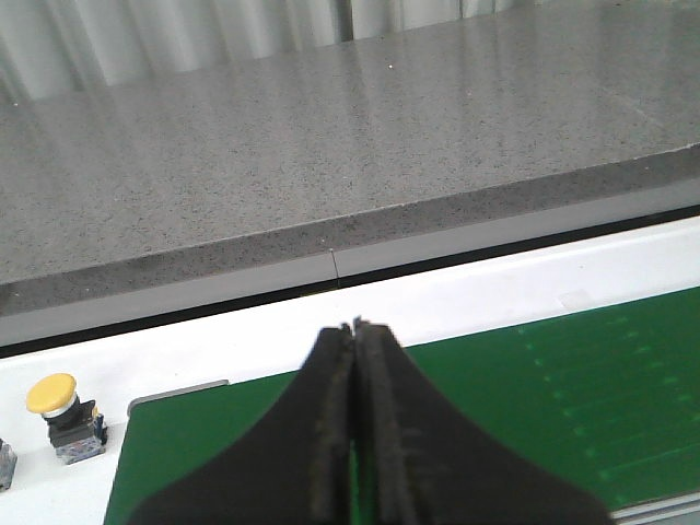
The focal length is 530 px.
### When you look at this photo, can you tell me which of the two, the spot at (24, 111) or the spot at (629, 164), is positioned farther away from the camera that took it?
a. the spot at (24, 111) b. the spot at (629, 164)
a

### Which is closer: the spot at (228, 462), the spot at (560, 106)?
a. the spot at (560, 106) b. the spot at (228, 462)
b

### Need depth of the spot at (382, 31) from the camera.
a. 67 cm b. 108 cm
b

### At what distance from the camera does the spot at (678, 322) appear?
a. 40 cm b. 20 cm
a

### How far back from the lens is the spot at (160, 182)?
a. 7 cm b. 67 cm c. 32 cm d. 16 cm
b

